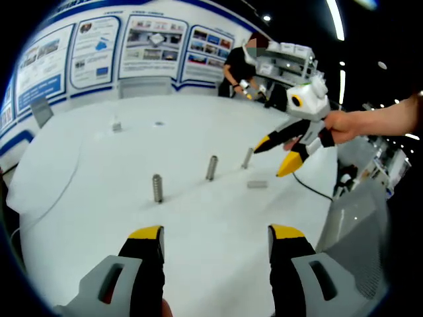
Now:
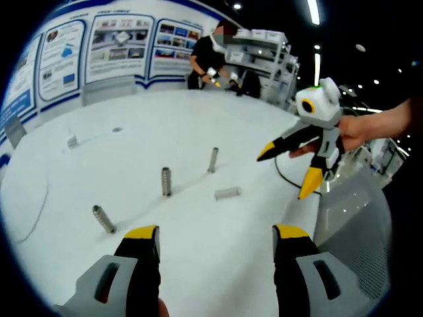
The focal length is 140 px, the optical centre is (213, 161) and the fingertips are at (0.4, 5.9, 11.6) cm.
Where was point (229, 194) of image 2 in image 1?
[258, 186]
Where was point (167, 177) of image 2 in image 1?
[214, 163]
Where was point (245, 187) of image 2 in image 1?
[271, 183]
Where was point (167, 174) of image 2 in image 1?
[215, 161]
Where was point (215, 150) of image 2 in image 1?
[250, 150]
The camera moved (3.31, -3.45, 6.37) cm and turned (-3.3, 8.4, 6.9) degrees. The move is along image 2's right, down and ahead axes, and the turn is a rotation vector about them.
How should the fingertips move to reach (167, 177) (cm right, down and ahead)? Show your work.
Same point in image 1: (214, 163)
Lens distortion: too large to triangulate
Depth ≈ 20.9 cm
Right of the camera ≈ -7.2 cm
Down from the camera ≈ 2.4 cm
Offset = (right, down, depth) - fingertips = (-7.2, 2.4, 20.9) - (0.4, 5.9, 11.6) = (-7.6, -3.5, 9.3) cm
Is that point where the fingertips would close? no
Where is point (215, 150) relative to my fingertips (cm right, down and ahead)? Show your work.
Same point in image 1: (250, 150)
Lens distortion: too large to triangulate
Depth ≈ 27.5 cm
Right of the camera ≈ 0.2 cm
Down from the camera ≈ -2.1 cm
Offset = (right, down, depth) - fingertips = (0.2, -2.1, 27.5) - (0.4, 5.9, 11.6) = (-0.2, -8.0, 15.9) cm
Is that point where the fingertips would close? no
